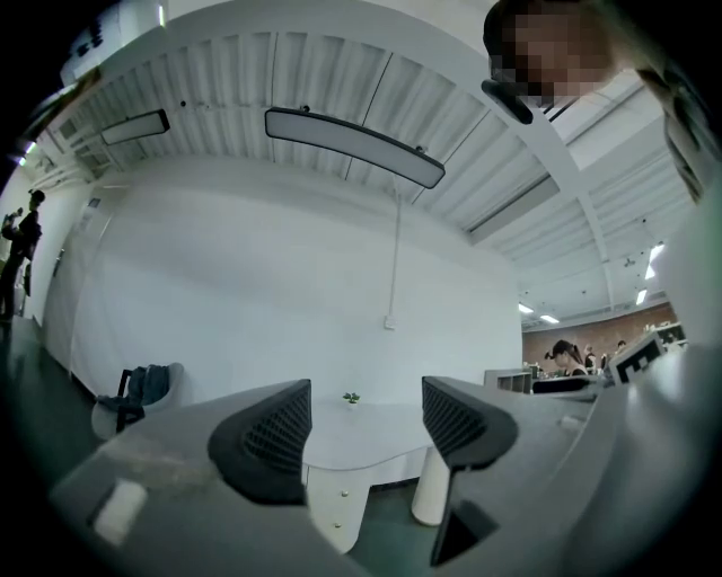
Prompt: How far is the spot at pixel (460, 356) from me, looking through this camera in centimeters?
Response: 130.1 centimeters

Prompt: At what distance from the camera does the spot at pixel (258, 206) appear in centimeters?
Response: 107.3 centimeters

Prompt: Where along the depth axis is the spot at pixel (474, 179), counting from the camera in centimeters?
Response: 114.4 centimeters

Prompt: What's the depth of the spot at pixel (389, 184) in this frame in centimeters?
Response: 139.1 centimeters

